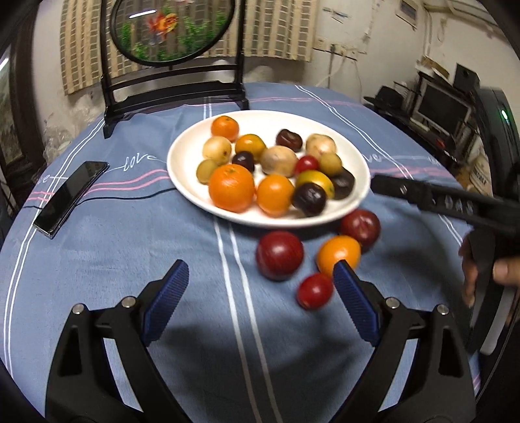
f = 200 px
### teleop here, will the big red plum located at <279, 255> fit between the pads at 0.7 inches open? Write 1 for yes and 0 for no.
0

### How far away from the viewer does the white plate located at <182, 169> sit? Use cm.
22.1 centimetres

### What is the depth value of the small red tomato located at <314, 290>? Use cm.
12.8 centimetres

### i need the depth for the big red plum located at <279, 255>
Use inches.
5.3 inches

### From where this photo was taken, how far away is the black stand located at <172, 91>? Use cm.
39.6 centimetres

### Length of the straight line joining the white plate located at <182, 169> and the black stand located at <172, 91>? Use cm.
31.9 centimetres

